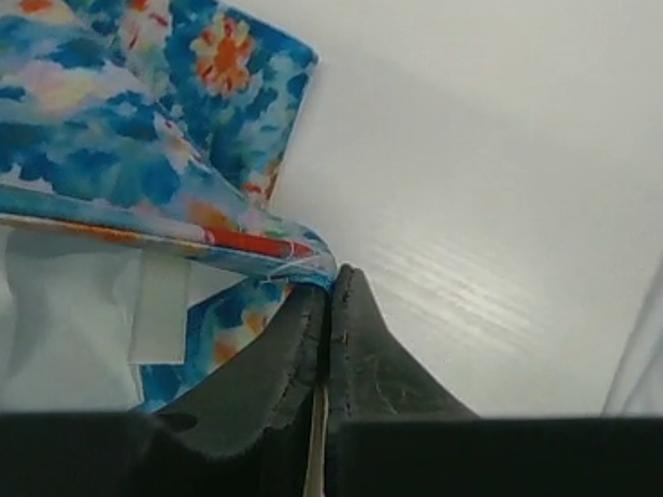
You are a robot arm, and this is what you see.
i need the depth for the point at 213,404
(Unit: cm) The camera is 8.2 centimeters from the point at 213,404.
i need the depth for the point at 316,45
(Unit: cm) The camera is 37.1 centimeters from the point at 316,45.
i need the depth for the point at 341,130
(Unit: cm) The camera is 37.2 centimeters from the point at 341,130.
